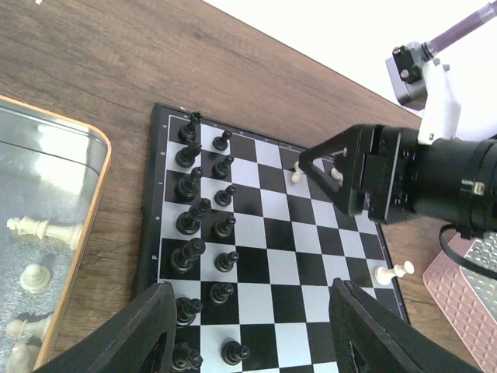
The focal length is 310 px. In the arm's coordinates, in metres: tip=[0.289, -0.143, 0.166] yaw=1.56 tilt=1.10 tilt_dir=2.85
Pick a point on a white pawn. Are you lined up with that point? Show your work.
White pawn: at (35, 277)
Spot straight below the gripper: (148, 347)
Error right in the image ≈ -0.077 m
Error up in the image ≈ 0.036 m
Image right, in the arm's axes = (cos(yaw), sin(yaw)) = (cos(1.56), sin(1.56)) = (0.011, 1.000)
Image up, in the arm's axes = (-sin(yaw), cos(yaw)) = (-1.000, 0.011)
Move = error right · image right + error up · image up = -0.077 · (0.011, 1.000) + 0.036 · (-1.000, 0.011) = (-0.037, -0.077) m
Target = tip + move = (0.289, -0.143) + (-0.037, -0.077) = (0.252, -0.220) m
Length of the move = √((-0.037)² + (-0.077)²) = 0.085 m
Lined up (within 0.02 m)? 0.085 ≥ 0.02, so no
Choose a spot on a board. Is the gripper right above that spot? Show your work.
Board: at (296, 244)
Spot straight below the gripper: (148, 347)
Error right in the image ≈ 0.123 m
Error up in the image ≈ 0.096 m
Image right, in the arm's axes = (cos(yaw), sin(yaw)) = (cos(1.56), sin(1.56)) = (0.011, 1.000)
Image up, in the arm's axes = (-sin(yaw), cos(yaw)) = (-1.000, 0.011)
Move = error right · image right + error up · image up = 0.123 · (0.011, 1.000) + 0.096 · (-1.000, 0.011) = (-0.095, 0.124) m
Target = tip + move = (0.289, -0.143) + (-0.095, 0.124) = (0.194, -0.019) m
Length of the move = √((-0.095)² + 0.124²) = 0.156 m
Lined up (within 0.02 m)? 0.156 ≥ 0.02, so no
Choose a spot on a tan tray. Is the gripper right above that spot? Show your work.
Tan tray: at (54, 155)
Spot straight below the gripper: (148, 347)
Error right in the image ≈ -0.095 m
Error up in the image ≈ 0.129 m
Image right, in the arm's axes = (cos(yaw), sin(yaw)) = (cos(1.56), sin(1.56)) = (0.011, 1.000)
Image up, in the arm's axes = (-sin(yaw), cos(yaw)) = (-1.000, 0.011)
Move = error right · image right + error up · image up = -0.095 · (0.011, 1.000) + 0.129 · (-1.000, 0.011) = (-0.130, -0.094) m
Target = tip + move = (0.289, -0.143) + (-0.130, -0.094) = (0.159, -0.237) m
Length of the move = √((-0.130)² + (-0.094)²) = 0.160 m
Lined up (within 0.02 m)? 0.160 ≥ 0.02, so no
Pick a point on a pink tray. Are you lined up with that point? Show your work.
Pink tray: at (475, 325)
Spot straight below the gripper: (148, 347)
Error right in the image ≈ 0.370 m
Error up in the image ≈ 0.040 m
Image right, in the arm's axes = (cos(yaw), sin(yaw)) = (cos(1.56), sin(1.56)) = (0.011, 1.000)
Image up, in the arm's axes = (-sin(yaw), cos(yaw)) = (-1.000, 0.011)
Move = error right · image right + error up · image up = 0.370 · (0.011, 1.000) + 0.040 · (-1.000, 0.011) = (-0.036, 0.370) m
Target = tip + move = (0.289, -0.143) + (-0.036, 0.370) = (0.253, 0.227) m
Length of the move = √((-0.036)² + 0.370²) = 0.372 m
Lined up (within 0.02 m)? 0.372 ≥ 0.02, so no
